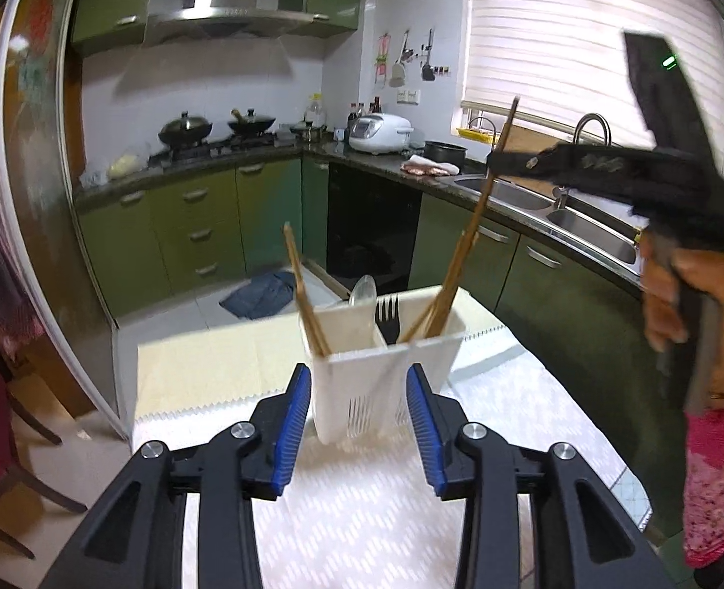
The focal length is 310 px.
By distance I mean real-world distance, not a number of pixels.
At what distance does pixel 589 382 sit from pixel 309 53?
2546mm

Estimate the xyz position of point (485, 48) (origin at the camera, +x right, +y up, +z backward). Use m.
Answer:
(0.646, 1.278, -1.121)

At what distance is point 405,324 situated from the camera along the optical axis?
0.313 meters

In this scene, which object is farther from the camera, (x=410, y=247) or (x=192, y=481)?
(x=410, y=247)

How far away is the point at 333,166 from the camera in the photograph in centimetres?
143.5

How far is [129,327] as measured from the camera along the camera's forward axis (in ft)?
4.579

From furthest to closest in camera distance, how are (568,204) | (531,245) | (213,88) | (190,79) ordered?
1. (213,88)
2. (190,79)
3. (568,204)
4. (531,245)

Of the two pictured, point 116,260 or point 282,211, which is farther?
point 282,211

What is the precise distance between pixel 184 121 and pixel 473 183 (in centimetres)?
147.2

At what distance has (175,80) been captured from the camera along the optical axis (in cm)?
129.9

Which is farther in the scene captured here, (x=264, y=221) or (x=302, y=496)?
(x=264, y=221)

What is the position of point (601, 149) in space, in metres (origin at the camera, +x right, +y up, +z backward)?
(0.110, 0.066, -0.097)

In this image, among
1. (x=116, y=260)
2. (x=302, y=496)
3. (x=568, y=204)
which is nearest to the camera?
(x=302, y=496)

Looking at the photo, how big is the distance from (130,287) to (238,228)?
71.2 cm

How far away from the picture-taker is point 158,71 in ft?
3.904

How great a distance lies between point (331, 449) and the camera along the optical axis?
12.55 inches

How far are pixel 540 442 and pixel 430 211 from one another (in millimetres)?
900

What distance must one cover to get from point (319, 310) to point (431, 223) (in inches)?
35.99

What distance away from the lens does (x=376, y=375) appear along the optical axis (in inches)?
10.03

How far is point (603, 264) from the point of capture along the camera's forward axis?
2.075 feet

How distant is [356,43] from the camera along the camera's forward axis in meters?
1.557

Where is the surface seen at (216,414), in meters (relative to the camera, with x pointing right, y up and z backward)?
(-0.184, -0.151, -0.338)

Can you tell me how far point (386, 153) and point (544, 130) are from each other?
32.35 inches
